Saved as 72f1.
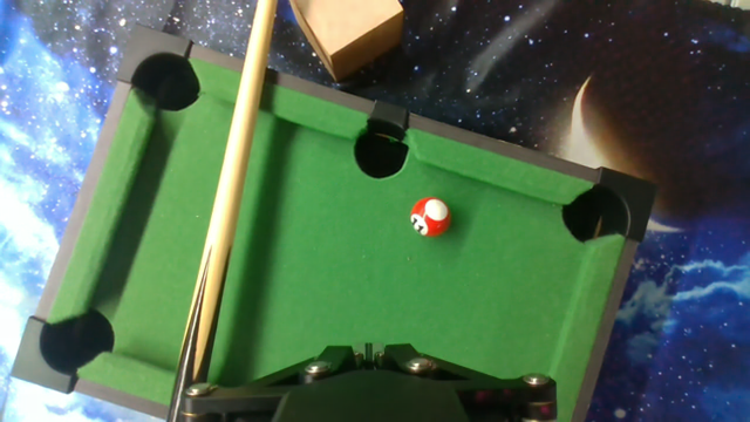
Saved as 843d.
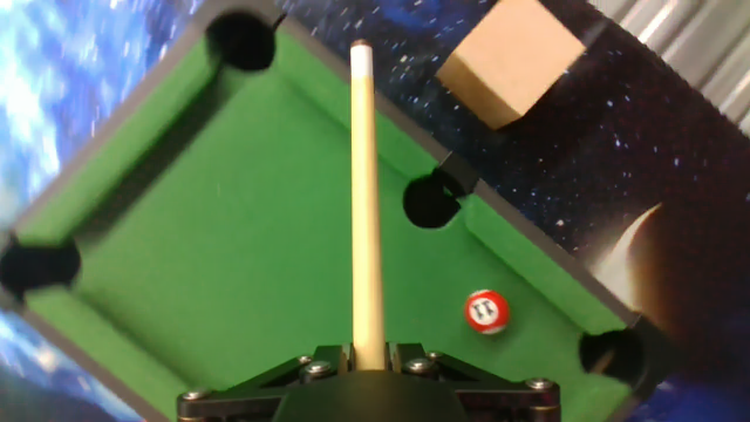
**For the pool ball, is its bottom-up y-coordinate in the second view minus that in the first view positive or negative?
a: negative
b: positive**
a: negative

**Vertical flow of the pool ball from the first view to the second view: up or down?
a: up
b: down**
b: down

